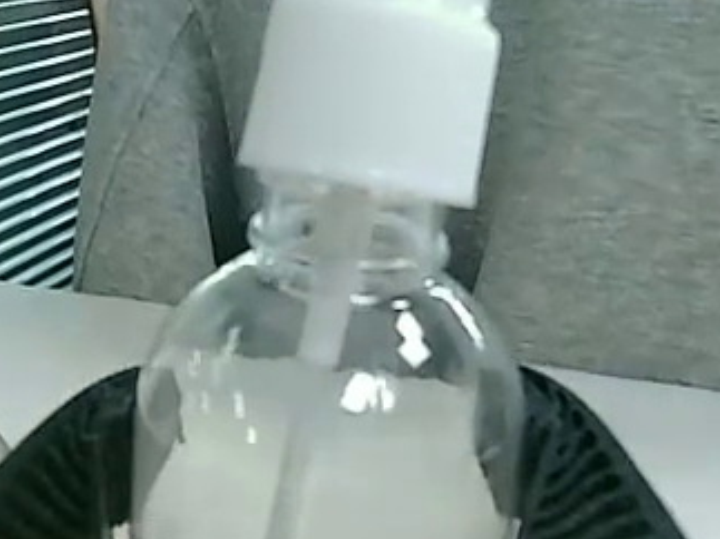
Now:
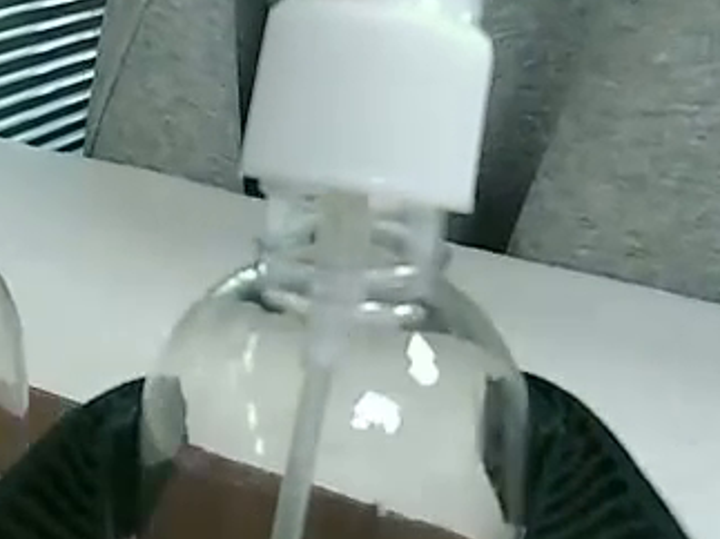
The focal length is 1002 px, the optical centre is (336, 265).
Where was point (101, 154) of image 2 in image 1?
[89, 289]
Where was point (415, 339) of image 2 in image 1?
moved
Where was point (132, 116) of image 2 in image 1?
[115, 255]
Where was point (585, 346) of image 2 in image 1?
hidden
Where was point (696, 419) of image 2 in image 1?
hidden
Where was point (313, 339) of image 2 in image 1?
moved
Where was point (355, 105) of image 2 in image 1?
moved
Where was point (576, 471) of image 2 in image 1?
on the gripper
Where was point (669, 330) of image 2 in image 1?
[607, 409]
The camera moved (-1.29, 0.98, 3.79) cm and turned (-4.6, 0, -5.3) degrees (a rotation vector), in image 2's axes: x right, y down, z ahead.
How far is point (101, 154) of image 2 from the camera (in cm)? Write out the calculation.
Match in image 1: (89, 289)
Lens distortion: small
Without the rotation = (89, 289) rotated by (4.6, 0, 5.3) degrees = (91, 186)
Parallax in y = 186 − 154 = 32 px
Pixels from centre = 186 − 265 = -79 px
Depth = (focal length × move down − pixels from centre × move ahead) ÷ parallax = (1002 × 0.98 − (-79) × 3.79) ÷ 32 = (981.96 − (-299.41)) ÷ 32 = 1281.37 ÷ 32 = 40.0 cm
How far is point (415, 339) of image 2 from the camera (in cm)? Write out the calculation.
Match in image 1: it moved, so can't triangulate
Depth by eye ≈ 10.8 cm
